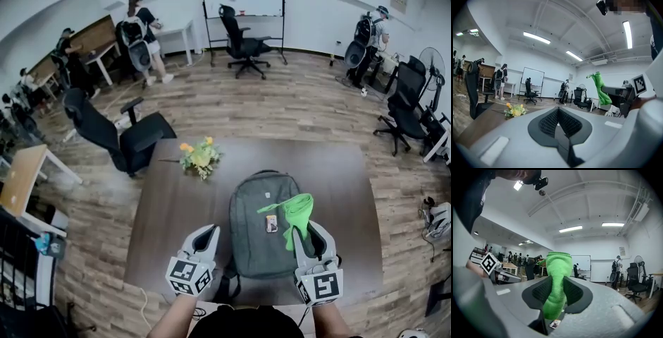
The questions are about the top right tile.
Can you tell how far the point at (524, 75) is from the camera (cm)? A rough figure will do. About 250 cm
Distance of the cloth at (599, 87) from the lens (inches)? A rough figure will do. About 7 in
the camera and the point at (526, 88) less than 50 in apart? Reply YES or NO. NO
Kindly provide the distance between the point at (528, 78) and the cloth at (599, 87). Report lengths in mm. About 2449 mm
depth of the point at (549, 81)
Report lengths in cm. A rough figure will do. About 357 cm
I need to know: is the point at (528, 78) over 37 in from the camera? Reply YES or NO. YES
